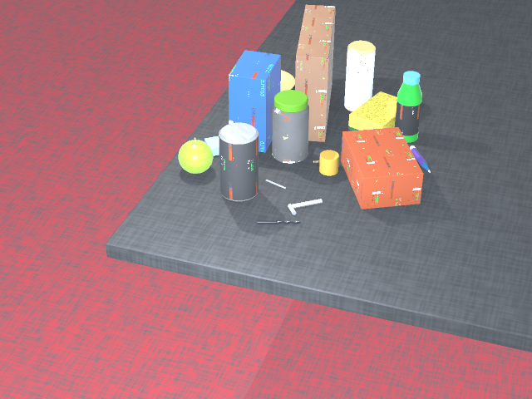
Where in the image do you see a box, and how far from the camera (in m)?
(316,66), 1.833 m

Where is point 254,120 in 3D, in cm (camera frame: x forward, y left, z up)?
(185.6, 2.0, 14.1)

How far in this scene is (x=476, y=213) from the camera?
1735 mm

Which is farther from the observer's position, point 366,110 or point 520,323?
point 366,110

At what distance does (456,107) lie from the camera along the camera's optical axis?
2.03m

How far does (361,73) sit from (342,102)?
10.4 cm

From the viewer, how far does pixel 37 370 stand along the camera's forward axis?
2388 mm

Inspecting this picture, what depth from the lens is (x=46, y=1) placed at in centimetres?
409.7

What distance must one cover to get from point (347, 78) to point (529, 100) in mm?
377

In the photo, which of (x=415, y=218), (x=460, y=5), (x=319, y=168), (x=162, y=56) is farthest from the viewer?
(x=162, y=56)

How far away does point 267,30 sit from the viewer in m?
3.89

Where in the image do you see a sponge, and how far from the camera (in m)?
(374, 113), 1.942 m

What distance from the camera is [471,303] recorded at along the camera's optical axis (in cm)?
154.2

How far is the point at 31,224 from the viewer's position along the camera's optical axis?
9.386 ft

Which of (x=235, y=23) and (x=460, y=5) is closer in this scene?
(x=460, y=5)

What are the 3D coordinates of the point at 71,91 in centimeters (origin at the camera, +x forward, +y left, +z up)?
(349.1, 66.0, 36.7)

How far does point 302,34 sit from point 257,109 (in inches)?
6.89

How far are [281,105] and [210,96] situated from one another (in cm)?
169.5

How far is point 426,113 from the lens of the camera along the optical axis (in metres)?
2.01
